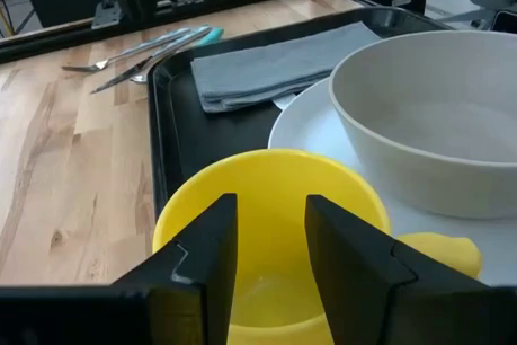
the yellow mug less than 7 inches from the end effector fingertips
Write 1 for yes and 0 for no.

1

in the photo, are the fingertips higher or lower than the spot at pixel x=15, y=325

higher

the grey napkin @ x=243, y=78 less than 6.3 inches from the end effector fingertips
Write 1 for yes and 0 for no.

0

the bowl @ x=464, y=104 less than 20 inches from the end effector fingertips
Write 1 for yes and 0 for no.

1

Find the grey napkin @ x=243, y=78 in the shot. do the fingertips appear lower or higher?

lower

